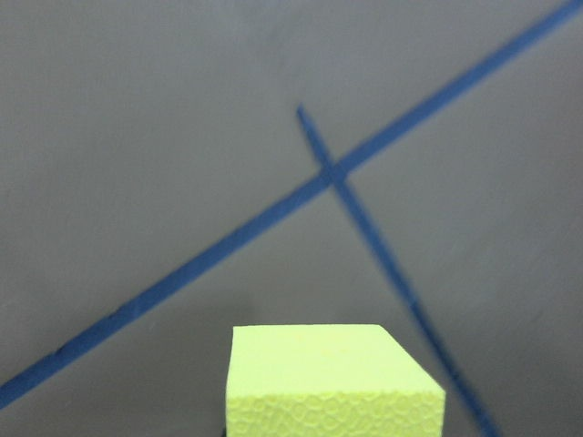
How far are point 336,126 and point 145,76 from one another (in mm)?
105

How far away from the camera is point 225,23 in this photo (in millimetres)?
227

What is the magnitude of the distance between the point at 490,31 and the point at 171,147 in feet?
0.65

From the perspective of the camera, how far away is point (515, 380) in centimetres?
24.9

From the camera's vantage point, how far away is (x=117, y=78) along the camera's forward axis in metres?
0.22

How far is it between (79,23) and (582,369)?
0.35 meters

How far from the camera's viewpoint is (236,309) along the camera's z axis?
0.23 m

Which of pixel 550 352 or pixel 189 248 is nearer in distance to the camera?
pixel 189 248

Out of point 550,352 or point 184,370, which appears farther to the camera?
point 550,352

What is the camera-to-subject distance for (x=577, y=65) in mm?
260

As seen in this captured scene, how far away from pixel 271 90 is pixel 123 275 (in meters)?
0.12

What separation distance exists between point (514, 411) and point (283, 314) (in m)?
0.15

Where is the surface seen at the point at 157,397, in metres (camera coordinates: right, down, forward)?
(-0.069, 0.091, 0.218)

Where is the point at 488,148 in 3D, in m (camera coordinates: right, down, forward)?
(0.116, -0.043, 0.249)

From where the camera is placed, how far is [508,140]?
0.25m

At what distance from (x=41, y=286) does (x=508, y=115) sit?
0.900ft

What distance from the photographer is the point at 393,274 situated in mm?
239

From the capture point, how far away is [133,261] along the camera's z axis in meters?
0.22

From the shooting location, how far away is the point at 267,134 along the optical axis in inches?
9.05

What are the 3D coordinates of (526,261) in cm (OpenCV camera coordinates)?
(14.0, 2.4, 25.2)

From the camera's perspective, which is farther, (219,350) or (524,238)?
(524,238)
